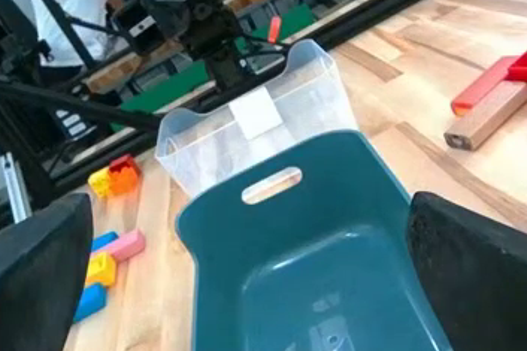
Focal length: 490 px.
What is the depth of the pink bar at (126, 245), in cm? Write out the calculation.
Real size ≈ 3.7 cm
Opposite edges: (112, 255), (142, 235)
Apparent size = √((142 − 112)² + (255 − 235)²) = 36 px
Depth = focal length × real size ÷ apparent size = 490 × 3.7 ÷ 36 = 50.4 cm
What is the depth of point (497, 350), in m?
0.079
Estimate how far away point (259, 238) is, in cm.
37.0
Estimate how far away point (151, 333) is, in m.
0.387
